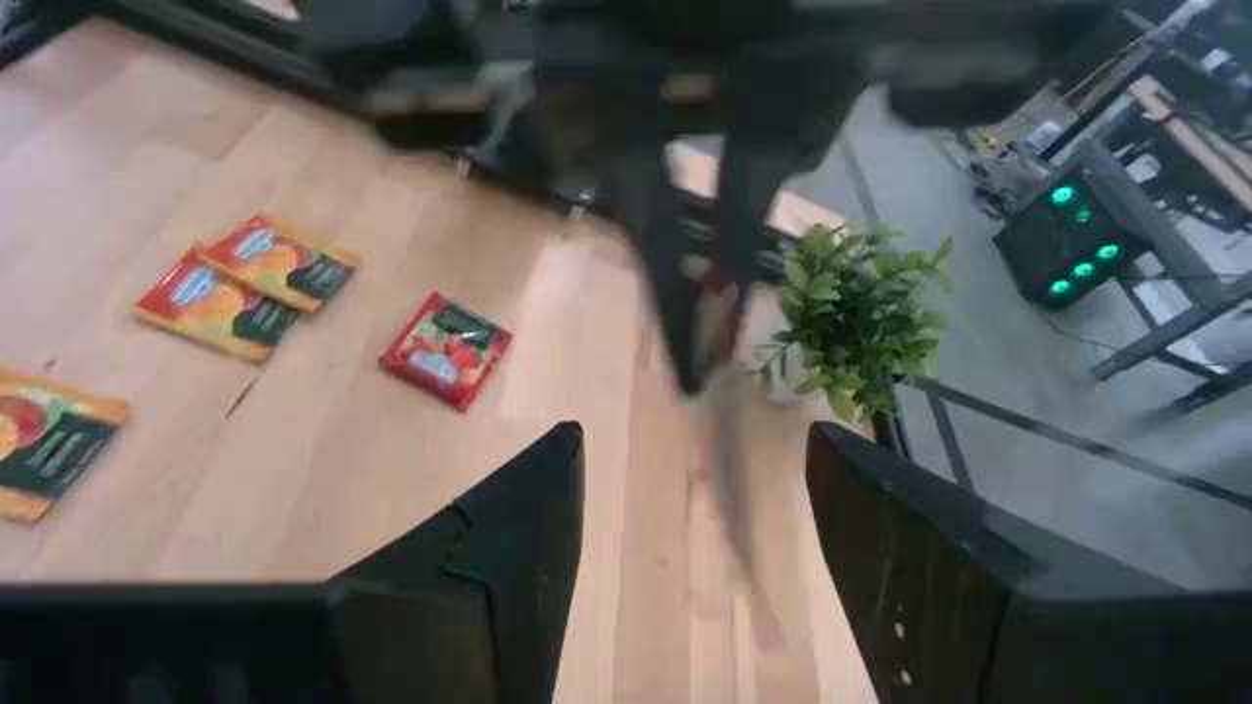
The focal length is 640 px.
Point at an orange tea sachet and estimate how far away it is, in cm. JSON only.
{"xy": [288, 264], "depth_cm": 41.3}
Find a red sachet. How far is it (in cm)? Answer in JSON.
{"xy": [450, 345], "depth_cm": 43.6}
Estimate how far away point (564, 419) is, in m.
0.44
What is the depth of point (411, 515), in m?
0.07
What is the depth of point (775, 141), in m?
0.15
